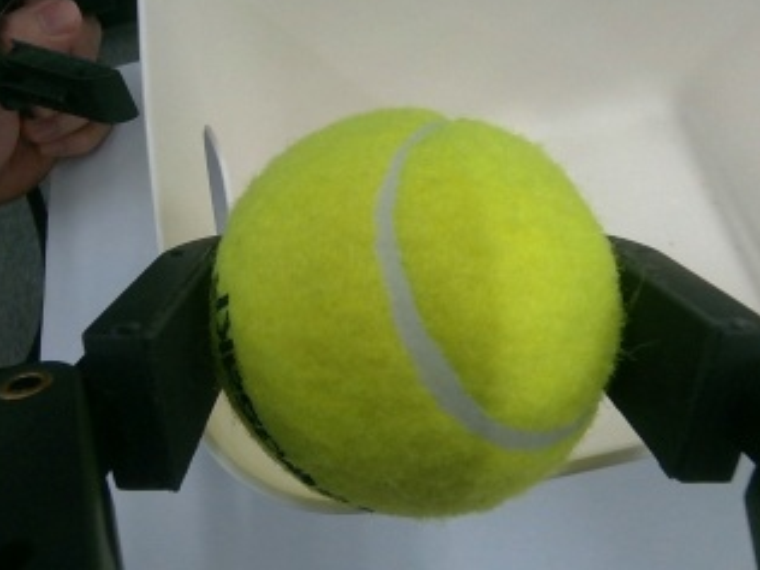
Prompt: Measure the width of the tennis ball from the image. Use m. Digits only.
Response: 0.063

